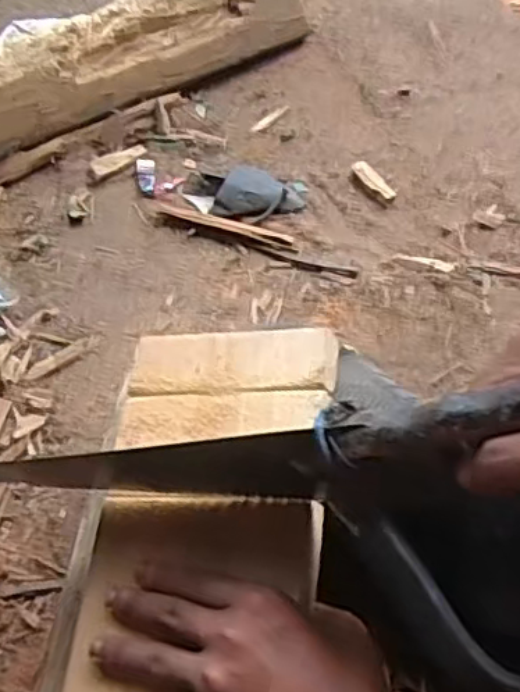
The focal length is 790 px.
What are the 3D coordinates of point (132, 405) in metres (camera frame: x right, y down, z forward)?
(-0.077, 0.035, 0.490)

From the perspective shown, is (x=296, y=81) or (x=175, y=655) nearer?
(x=175, y=655)

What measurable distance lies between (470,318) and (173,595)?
31.7 cm

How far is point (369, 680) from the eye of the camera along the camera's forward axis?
14.62 inches

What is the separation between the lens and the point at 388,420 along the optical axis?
0.339m

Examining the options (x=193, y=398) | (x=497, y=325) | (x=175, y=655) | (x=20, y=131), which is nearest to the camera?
(x=175, y=655)

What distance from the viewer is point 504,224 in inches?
25.38

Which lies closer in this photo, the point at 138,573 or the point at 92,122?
the point at 138,573

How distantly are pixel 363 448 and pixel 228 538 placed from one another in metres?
0.126

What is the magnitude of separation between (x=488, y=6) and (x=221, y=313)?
40.5 cm

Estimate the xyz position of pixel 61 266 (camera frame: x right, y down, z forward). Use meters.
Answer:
(-0.165, -0.067, 0.659)

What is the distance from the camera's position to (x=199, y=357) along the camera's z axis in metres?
0.483

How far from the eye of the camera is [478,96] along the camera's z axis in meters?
0.695

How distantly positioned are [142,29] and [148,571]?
479 millimetres

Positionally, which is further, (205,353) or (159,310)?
(159,310)

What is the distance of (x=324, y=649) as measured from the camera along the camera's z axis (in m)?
0.375

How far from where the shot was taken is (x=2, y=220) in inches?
26.81

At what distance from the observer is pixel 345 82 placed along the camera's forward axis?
70.4 centimetres

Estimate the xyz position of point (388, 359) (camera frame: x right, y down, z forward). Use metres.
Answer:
(0.098, 0.009, 0.603)

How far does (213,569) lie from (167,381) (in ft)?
0.377

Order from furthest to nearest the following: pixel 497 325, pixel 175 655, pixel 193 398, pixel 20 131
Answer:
pixel 20 131, pixel 497 325, pixel 193 398, pixel 175 655

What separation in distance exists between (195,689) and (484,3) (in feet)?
2.121

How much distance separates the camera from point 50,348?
63.1 centimetres
